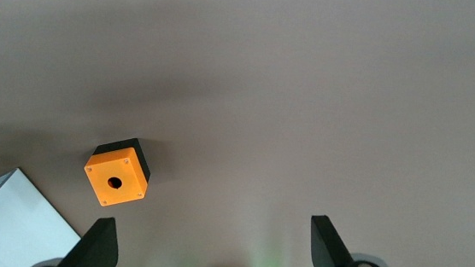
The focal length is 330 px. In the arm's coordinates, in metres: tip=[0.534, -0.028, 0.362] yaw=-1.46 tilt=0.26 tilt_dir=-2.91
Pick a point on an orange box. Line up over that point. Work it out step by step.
Orange box: pixel (117, 170)
Going straight down, the gripper lands at: (218, 51)
Gap right in the image ~ -0.157 m
Gap up in the image ~ -0.164 m
Image right, in the arm's axes = (cos(yaw), sin(yaw)) = (cos(-1.46), sin(-1.46)) = (0.111, -0.994)
Image up, in the arm's axes = (-sin(yaw), cos(yaw)) = (0.994, 0.111)
Move = gap right * image right + gap up * image up = -0.157 * (0.111, -0.994) + (-0.164) * (0.994, 0.111) = (-0.180, 0.138) m
Target = tip + move = (0.534, -0.028) + (-0.180, 0.138) = (0.354, 0.110) m
Distance to move = sqrt((-0.180)**2 + 0.138**2) = 0.227 m
Lined up before the move (within 0.02 m)? 0.227 >= 0.02, so no
